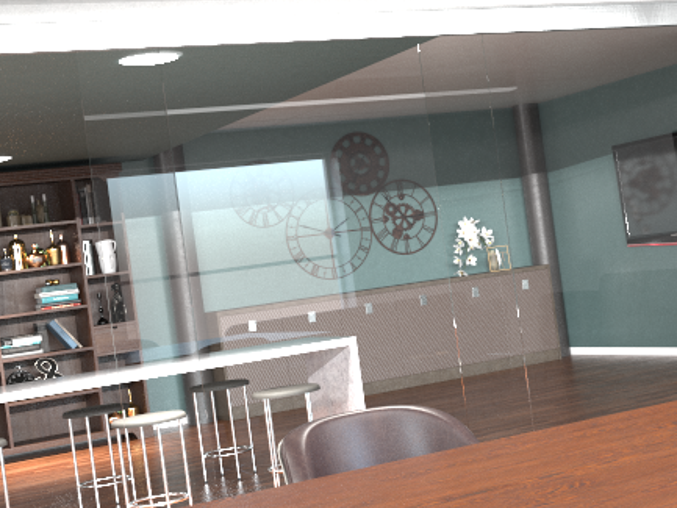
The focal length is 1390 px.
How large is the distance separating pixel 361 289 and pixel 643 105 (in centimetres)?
148

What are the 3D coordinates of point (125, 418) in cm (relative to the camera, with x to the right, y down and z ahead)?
(-69, 54, 471)

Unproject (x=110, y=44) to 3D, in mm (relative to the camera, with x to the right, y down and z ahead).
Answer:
(-751, -697, 4734)

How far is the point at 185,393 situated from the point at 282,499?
2548 millimetres

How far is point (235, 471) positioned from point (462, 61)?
1.75 meters

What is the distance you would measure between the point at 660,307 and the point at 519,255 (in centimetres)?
70

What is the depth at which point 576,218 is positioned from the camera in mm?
5440

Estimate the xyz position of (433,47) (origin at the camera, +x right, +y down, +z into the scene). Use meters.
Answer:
(0.36, -0.78, 5.23)

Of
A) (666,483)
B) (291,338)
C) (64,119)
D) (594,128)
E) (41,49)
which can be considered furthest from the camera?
(64,119)

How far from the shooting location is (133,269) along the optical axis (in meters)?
4.75

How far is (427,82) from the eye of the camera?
522 centimetres

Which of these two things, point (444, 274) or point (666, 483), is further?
point (444, 274)

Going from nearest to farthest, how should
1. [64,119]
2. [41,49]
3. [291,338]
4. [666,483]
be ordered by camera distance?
[666,483]
[41,49]
[291,338]
[64,119]

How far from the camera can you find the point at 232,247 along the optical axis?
4878mm

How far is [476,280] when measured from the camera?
17.2 feet

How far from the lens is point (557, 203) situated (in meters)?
5.41

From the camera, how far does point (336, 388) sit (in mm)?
5000

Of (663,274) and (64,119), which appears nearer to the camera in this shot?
(663,274)

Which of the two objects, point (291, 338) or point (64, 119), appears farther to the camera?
point (64, 119)

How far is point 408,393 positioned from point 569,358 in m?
0.71

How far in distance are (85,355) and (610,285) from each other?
18.6 ft

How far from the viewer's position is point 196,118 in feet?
15.9

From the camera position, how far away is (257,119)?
4.94m
